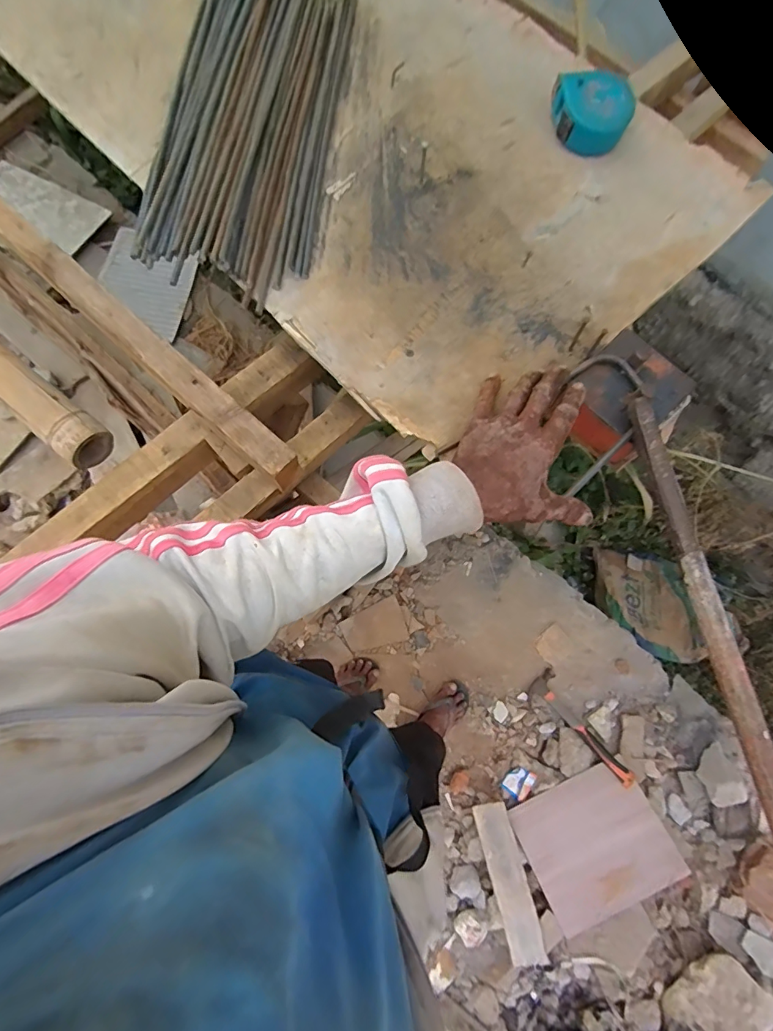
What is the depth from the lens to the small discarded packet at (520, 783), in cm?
132.2
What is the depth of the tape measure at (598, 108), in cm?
51.7
